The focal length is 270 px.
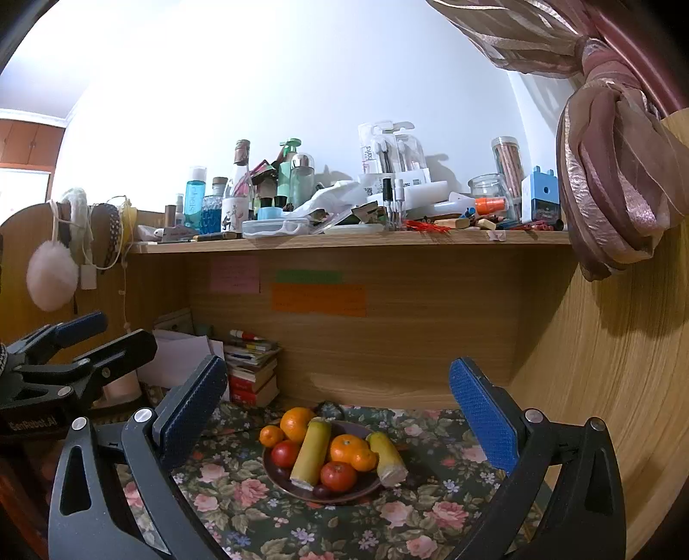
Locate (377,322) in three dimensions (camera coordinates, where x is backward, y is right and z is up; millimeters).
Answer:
(-519, 80, -71)

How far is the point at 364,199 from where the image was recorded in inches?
15.50

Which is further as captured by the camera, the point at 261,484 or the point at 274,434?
the point at 274,434

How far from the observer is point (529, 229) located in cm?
23.9

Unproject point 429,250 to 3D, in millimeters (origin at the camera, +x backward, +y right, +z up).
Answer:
(-478, 173, 66)

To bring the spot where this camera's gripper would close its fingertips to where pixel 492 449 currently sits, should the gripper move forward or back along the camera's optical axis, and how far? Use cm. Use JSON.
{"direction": "back", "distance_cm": 6.5}

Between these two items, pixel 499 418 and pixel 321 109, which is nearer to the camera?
pixel 499 418

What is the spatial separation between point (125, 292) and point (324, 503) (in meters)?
0.536

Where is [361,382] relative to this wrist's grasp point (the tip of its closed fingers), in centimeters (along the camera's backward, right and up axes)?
(-41.0, 5.1, -16.9)

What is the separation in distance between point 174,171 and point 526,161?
0.923m

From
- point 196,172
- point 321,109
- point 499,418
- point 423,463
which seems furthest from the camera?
point 321,109

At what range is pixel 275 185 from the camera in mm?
515

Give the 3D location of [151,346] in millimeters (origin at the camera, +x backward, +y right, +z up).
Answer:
(-122, -105, -35)

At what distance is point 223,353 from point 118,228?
32.8 cm

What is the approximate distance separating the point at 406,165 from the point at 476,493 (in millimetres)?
544

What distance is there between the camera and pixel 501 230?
0.820ft

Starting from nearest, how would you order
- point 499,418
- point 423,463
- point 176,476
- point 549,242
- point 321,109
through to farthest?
1. point 499,418
2. point 549,242
3. point 176,476
4. point 423,463
5. point 321,109

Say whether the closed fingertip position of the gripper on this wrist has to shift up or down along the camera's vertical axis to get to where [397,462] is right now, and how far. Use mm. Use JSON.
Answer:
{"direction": "down", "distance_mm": 188}

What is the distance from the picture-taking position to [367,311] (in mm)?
523

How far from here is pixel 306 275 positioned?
21.60 inches

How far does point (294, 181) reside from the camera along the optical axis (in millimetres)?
426

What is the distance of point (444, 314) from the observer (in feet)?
1.582

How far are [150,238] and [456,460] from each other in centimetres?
67.6

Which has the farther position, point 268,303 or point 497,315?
point 268,303

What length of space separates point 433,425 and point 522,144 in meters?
0.612

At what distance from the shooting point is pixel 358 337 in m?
0.532

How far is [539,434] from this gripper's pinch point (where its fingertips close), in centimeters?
9.7
